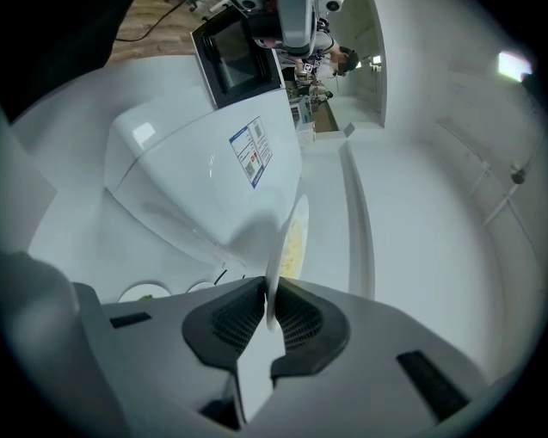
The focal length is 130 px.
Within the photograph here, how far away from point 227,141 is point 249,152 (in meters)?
0.039

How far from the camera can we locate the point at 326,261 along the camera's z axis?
40.33 inches

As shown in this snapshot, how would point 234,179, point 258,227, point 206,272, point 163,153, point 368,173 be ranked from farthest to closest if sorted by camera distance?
point 368,173, point 206,272, point 258,227, point 234,179, point 163,153

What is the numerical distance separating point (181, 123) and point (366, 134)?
2.527 m

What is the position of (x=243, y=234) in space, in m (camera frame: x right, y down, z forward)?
(-0.037, 0.018, 0.150)

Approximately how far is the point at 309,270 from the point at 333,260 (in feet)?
0.719

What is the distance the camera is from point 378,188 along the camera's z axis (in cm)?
110.6

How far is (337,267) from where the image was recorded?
0.966 metres

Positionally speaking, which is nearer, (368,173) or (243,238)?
(243,238)

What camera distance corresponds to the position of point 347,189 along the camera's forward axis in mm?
1385

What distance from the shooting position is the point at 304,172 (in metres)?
1.813

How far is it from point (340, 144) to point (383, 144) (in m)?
0.707

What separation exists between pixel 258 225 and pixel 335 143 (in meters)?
2.379

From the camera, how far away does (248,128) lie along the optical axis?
0.461ft

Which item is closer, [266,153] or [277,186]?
[266,153]

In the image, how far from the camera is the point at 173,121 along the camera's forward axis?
6.2cm

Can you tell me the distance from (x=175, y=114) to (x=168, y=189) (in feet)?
0.175

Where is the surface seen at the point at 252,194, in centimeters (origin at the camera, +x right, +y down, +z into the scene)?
(-2.7, -3.2, 16.2)

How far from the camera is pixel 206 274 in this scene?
0.397 m

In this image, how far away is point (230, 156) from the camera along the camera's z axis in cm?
11.9

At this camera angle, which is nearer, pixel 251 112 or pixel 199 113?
pixel 199 113

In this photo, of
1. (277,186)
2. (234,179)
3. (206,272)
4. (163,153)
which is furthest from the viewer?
(206,272)

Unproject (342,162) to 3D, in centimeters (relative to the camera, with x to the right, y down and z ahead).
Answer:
(102.7, -84.1, 170.8)
